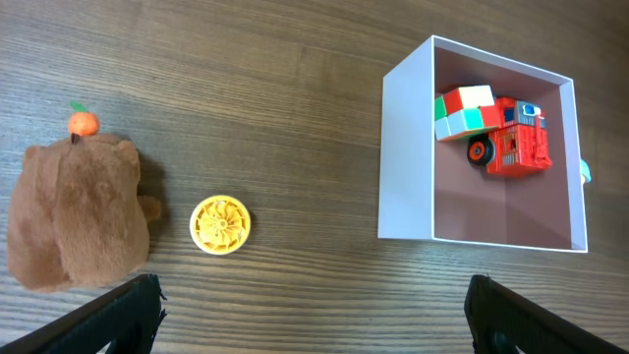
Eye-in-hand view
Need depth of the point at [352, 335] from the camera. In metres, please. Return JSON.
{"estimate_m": 0.321}
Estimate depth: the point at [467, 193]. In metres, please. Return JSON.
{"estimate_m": 0.395}
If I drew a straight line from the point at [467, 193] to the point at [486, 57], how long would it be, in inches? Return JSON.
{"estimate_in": 6.3}
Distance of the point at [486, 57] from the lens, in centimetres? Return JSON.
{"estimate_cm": 31.5}
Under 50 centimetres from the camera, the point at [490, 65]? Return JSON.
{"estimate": true}
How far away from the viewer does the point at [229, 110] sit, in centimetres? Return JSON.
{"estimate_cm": 31.9}
